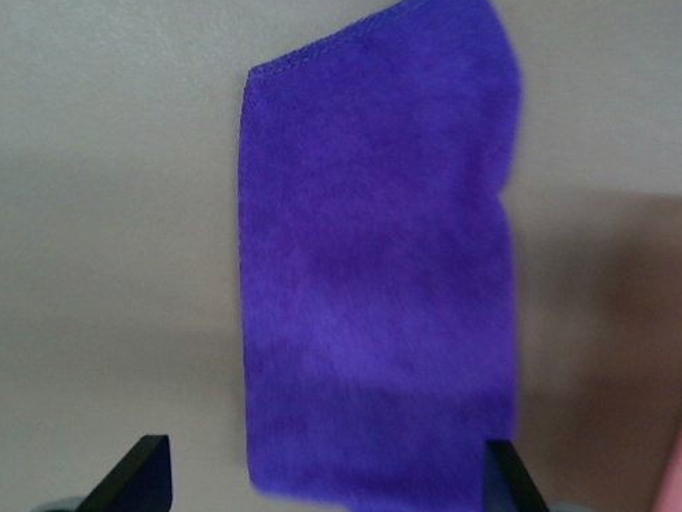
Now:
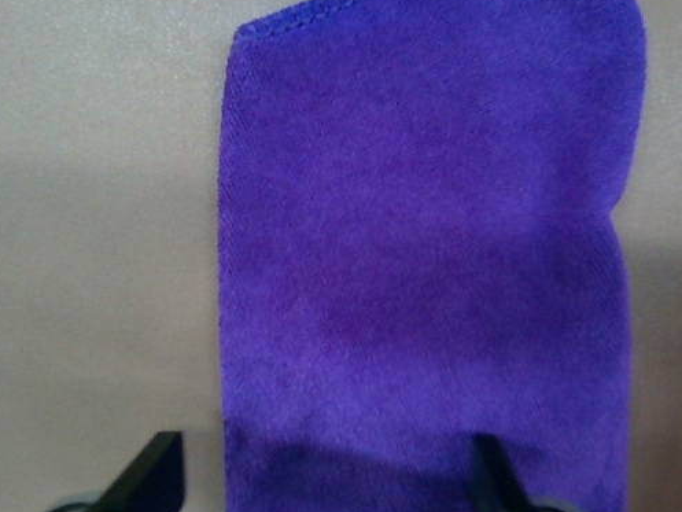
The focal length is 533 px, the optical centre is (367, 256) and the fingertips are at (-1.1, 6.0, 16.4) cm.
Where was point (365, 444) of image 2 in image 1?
[339, 345]
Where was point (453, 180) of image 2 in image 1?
[396, 169]
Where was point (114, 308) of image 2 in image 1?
[164, 261]
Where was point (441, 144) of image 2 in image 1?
[388, 145]
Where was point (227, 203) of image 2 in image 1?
[244, 185]
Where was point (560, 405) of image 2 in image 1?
[467, 317]
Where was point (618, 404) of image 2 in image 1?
[506, 316]
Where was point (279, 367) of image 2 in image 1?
[281, 296]
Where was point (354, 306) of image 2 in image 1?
[331, 254]
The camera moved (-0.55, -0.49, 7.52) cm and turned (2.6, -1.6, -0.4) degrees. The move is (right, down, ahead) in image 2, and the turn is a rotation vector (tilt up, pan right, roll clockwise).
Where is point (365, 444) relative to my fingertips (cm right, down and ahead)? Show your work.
In image 1: (339, 345)
Lens distortion: small
Without the rotation = (339, 345) rotated by (-2.6, 1.6, 0.4) degrees = (353, 370)
Parallax in y = 370 − 444 = -74 px
Pixels from centre = 370 − 256 = 114 px
Depth = (focal length × move down − pixels from centre × move ahead) / parallax = (533 × (-0.49) − 114 × 7.52) / (-74) = (-261.17 − 857.28) / (-74) = -1118.45 / (-74) = 15.1 cm
Right of the camera = (x − centre x) × depth / focal length = (365 − 367) × 15.1 / 533 = -0.1 cm
Down from the camera = (y − centre y) × depth / focal length = (444 − 256) × 15.1 / 533 = 5.3 cm
Offset = (right, down, depth) − fingertips = (-0.1, 5.3, 15.1) − (-1.1, 6.0, 16.4) = (1.0, -0.7, -1.3) cm
If I closed now, would that point be between the fingertips? yes
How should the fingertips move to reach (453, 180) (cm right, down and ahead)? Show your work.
In image 1: (396, 169)
Lens distortion: small
Without the rotation = (396, 169) rotated by (-2.6, 1.6, 0.4) degrees = (411, 194)
Parallax in x = 411 − 453 = -42 px
Pixels from centre = 411 − 367 = 44 px
Depth = (focal length × move right − pixels from centre × move ahead) / parallax = (533 × (-0.55) − 44 × 7.52) / (-42) = (-293.15 − 330.88) / (-42) = -624.03 / (-42) = 14.9 cm
Right of the camera = (x − centre x) × depth / focal length = (453 − 367) × 14.9 / 533 = 2.4 cm
Down from the camera = (y − centre y) × depth / focal length = (180 − 256) × 14.9 / 533 = -2.1 cm
Offset = (right, down, depth) − fingertips = (2.4, -2.1, 14.9) − (-1.1, 6.0, 16.4) = (3.5, -8.1, -1.5) cm
If I closed now, would that point be between the fingertips? no
